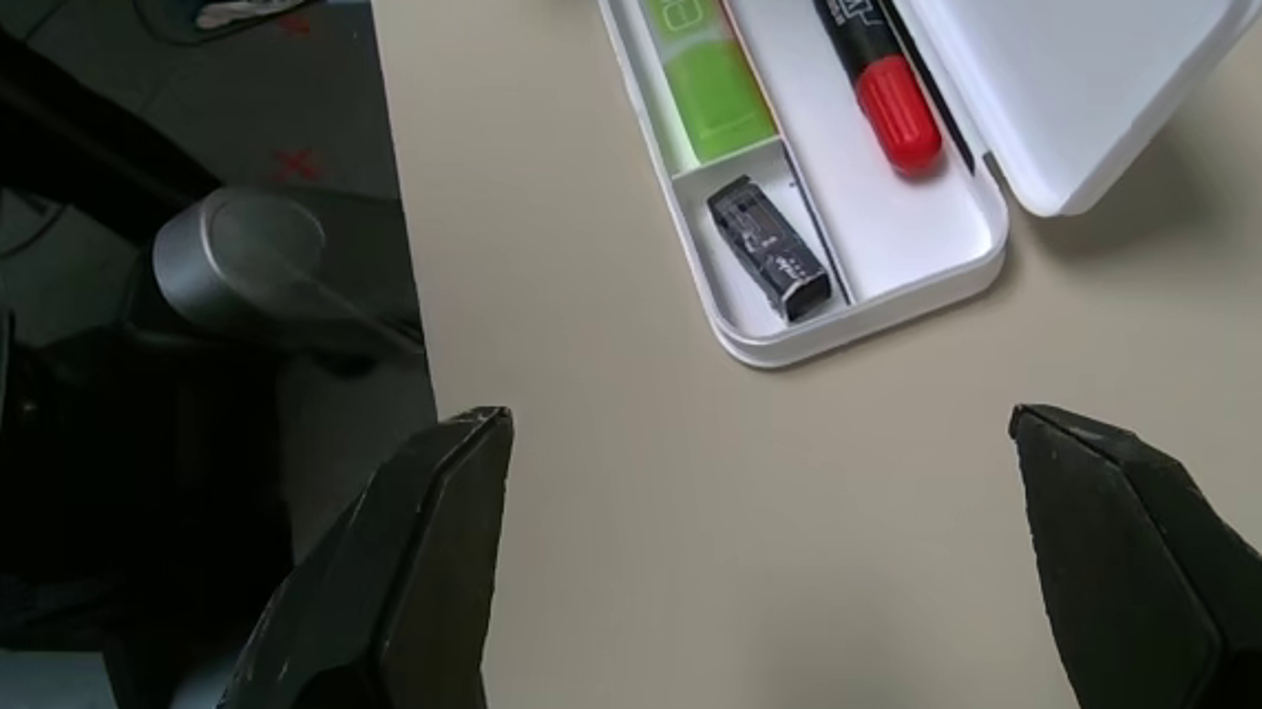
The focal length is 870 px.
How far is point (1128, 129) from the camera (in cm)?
19.4
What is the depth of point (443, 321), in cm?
27.5
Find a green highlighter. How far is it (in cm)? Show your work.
Position in the image: (714, 89)
Opposite edges: (654, 39), (721, 10)
Apparent span = √((721 - 654)² + (39 - 10)²) = 73 px
Actual span ≈ 2.3 cm
Depth = focal length × actual span / apparent span = 870 × 2.3 / 73 = 27.4 cm
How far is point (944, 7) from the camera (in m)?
0.26
